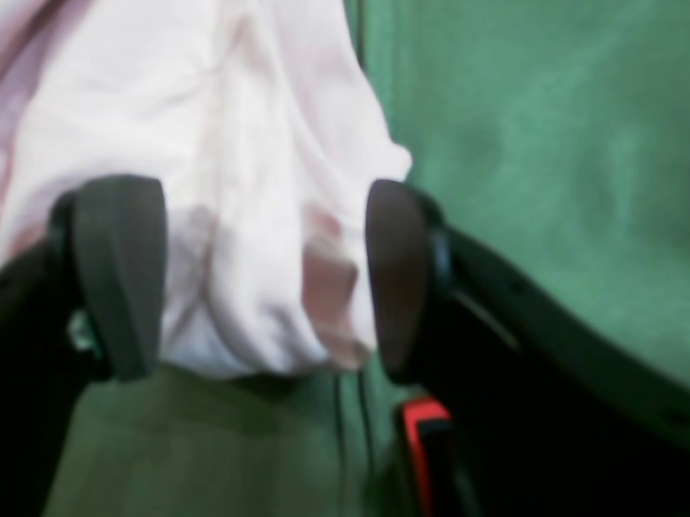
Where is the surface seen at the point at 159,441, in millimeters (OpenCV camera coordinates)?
(-57, 56, 143)

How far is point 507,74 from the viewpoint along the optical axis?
0.474ft

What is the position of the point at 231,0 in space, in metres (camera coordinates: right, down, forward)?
(-0.029, -0.065, 0.118)

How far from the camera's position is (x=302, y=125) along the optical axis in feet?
0.388

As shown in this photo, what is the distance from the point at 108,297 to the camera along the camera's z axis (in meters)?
0.079

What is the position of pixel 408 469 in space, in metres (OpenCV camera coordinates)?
(0.017, 0.060, 0.144)

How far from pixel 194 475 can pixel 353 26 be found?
0.467 feet

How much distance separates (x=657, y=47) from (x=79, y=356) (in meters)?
0.165

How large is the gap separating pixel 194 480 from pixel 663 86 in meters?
0.174

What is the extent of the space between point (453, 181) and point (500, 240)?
2.1 cm

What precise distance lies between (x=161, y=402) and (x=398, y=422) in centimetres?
7.1

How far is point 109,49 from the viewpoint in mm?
109

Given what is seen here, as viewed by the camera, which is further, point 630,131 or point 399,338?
point 630,131

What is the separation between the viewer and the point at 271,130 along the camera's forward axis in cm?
11.5

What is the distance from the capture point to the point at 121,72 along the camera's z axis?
0.111 metres

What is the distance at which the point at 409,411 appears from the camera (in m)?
0.142

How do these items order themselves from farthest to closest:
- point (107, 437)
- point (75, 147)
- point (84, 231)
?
point (107, 437) → point (75, 147) → point (84, 231)

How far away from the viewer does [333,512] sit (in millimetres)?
145

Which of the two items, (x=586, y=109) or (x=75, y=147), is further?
(x=586, y=109)

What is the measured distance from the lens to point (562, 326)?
0.074 meters

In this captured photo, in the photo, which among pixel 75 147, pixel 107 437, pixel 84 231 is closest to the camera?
pixel 84 231

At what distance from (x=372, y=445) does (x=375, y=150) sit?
8.4 centimetres

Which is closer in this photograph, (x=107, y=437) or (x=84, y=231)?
(x=84, y=231)
